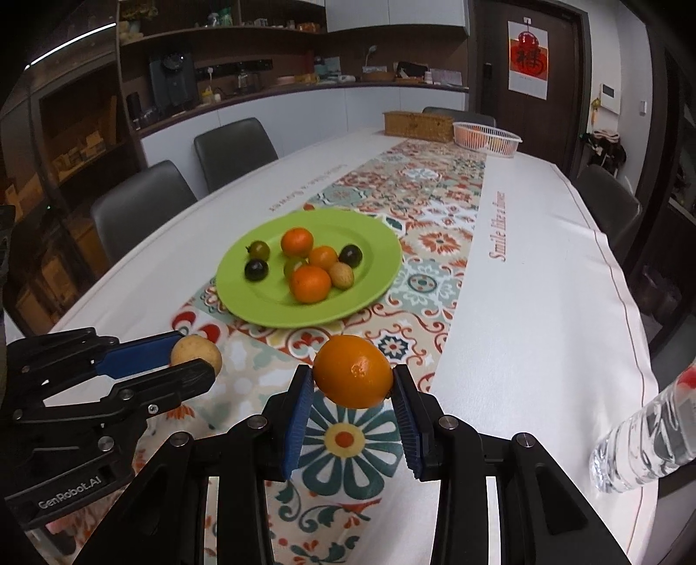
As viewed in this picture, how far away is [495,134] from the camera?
801 mm

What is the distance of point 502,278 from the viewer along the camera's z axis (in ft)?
0.933

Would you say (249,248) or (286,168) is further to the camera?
(286,168)

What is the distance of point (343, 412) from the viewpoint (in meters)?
0.190

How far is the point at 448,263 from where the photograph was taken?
308mm

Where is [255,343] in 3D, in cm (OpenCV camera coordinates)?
(-9.1, 4.1, 24.0)

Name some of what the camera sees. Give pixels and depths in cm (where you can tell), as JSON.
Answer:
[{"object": "green plate", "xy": [373, 278], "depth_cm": 26.9}, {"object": "tan fruit", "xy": [195, 352], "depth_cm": 11.6}, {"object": "clear plastic water bottle", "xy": [643, 443]}]

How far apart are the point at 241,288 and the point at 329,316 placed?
4.56 inches

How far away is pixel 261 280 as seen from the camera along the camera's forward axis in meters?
0.296

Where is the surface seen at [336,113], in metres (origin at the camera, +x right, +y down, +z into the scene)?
(-0.113, -1.325, 1.581)

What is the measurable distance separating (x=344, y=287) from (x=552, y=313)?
0.776ft

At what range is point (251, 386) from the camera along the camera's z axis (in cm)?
20.8

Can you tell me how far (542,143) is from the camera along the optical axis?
1495 millimetres

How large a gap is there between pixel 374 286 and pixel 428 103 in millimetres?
1841

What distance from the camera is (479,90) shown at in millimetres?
1425

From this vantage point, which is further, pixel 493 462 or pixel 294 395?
pixel 294 395

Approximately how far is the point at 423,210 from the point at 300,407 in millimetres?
389

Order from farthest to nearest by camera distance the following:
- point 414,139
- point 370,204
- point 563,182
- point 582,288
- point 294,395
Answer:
point 414,139 > point 563,182 > point 370,204 > point 582,288 > point 294,395
